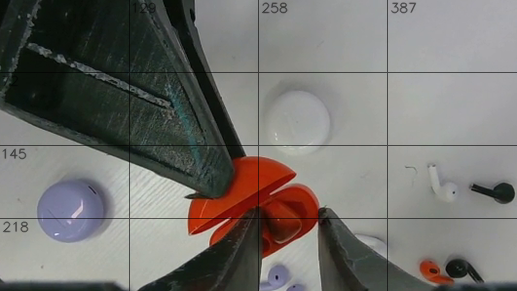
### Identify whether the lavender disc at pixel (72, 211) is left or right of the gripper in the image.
From what I can see, left.

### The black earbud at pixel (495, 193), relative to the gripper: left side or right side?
Going by the photo, right.

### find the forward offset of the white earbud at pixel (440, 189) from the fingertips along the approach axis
Around 9.5 centimetres to go.

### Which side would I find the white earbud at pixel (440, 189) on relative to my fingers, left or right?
Right, as far as I can tell.

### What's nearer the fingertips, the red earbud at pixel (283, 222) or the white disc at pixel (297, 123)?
The red earbud.

